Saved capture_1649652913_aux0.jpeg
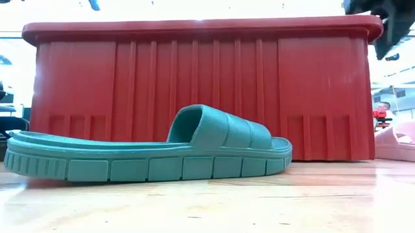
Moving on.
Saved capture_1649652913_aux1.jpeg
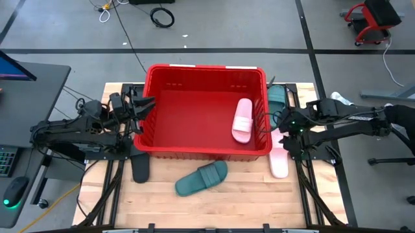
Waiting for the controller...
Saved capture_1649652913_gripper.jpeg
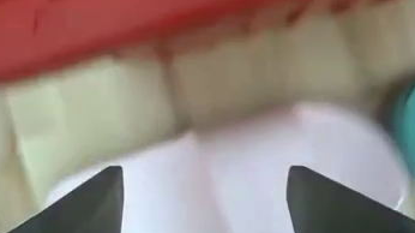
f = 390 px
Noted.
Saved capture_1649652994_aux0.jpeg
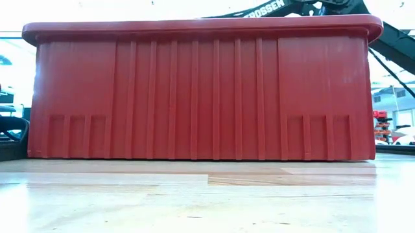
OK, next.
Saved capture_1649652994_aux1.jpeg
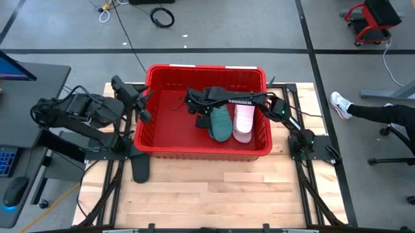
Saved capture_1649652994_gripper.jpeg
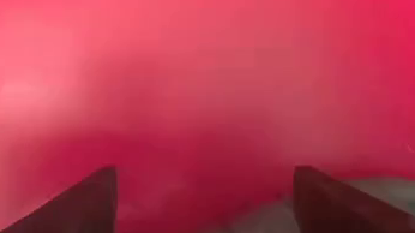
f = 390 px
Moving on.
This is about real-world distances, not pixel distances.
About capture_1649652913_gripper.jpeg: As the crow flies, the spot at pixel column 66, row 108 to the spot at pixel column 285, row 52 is 6.8 inches.
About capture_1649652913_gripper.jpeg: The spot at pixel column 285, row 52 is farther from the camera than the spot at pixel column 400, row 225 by 8.3 inches.
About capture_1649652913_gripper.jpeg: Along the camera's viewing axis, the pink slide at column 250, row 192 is 9.3 inches out.
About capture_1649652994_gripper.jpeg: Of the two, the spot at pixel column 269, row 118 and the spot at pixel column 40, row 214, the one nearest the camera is the spot at pixel column 40, row 214.
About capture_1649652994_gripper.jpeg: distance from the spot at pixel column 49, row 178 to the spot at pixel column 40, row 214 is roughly 2.7 inches
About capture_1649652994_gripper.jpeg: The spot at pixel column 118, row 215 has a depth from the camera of 5.6 inches.
